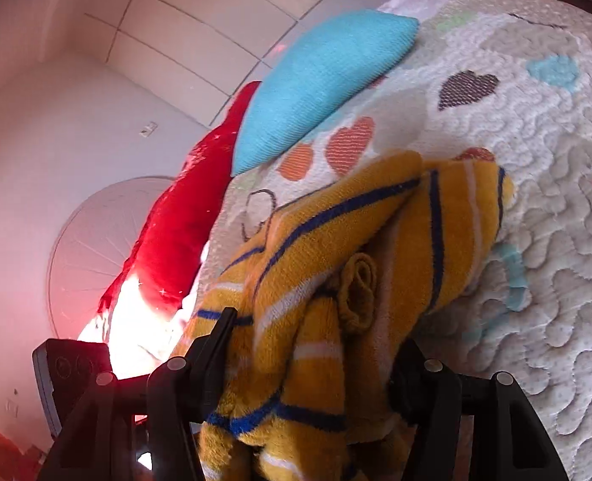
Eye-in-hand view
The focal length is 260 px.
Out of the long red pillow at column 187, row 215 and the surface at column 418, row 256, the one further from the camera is the long red pillow at column 187, row 215.
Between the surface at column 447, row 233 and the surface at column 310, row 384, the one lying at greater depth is the surface at column 447, row 233.
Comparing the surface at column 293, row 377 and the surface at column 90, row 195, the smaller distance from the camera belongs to the surface at column 293, row 377.
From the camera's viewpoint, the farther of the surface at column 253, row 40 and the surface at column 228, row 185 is the surface at column 253, row 40.
